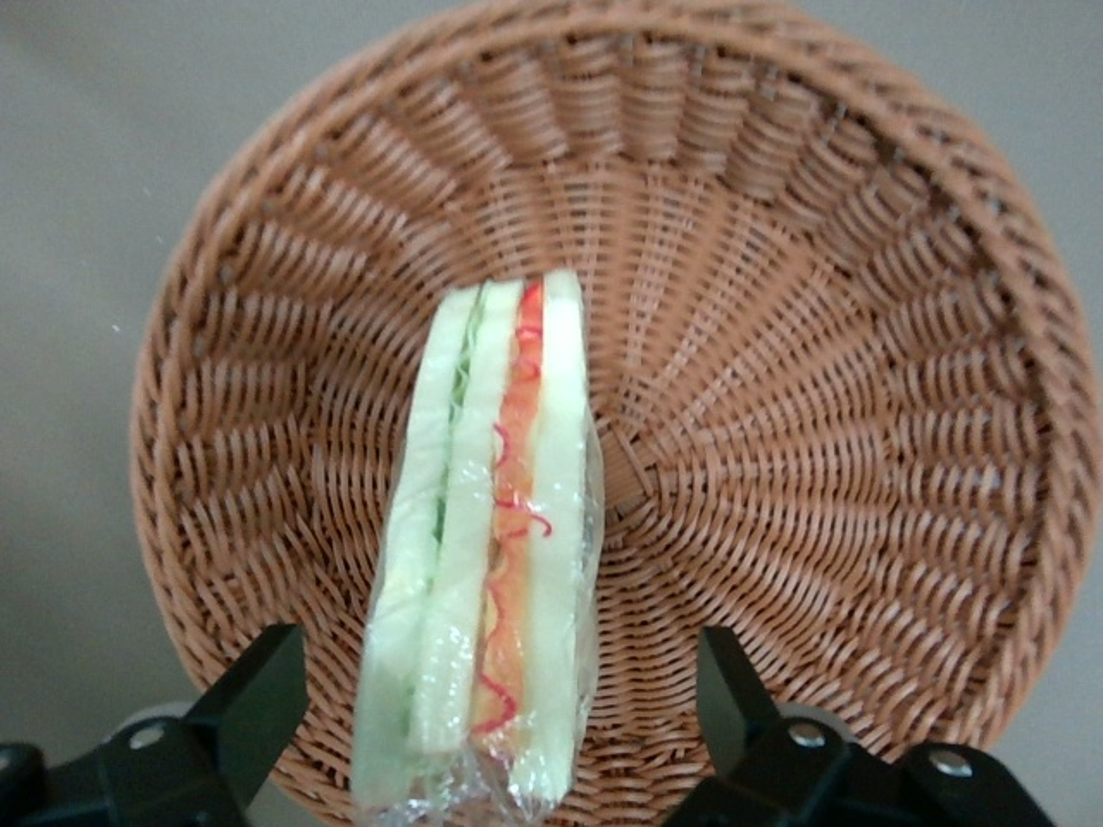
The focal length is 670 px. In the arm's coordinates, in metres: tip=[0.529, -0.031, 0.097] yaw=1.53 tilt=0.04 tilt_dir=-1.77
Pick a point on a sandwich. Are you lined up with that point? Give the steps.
Sandwich: pixel (492, 552)
Spot straight below the gripper: (506, 636)
Offset right in the image ≈ -0.004 m
Offset up in the image ≈ 0.020 m
Image right, in the arm's axes = (cos(yaw), sin(yaw)) = (cos(1.53), sin(1.53)) = (0.041, 0.999)
Image up, in the arm's axes = (-sin(yaw), cos(yaw)) = (-0.999, 0.041)
Move = offset right × image right + offset up × image up = -0.004 × (0.041, 0.999) + 0.020 × (-0.999, 0.041) = (-0.020, -0.003) m
Target = tip + move = (0.529, -0.031) + (-0.020, -0.003) = (0.509, -0.034) m
Distance to move = √((-0.020)² + (-0.003)²) = 0.02022 m
Lined up (within 0.02 m)? 0.02022 ≥ 0.02, so no
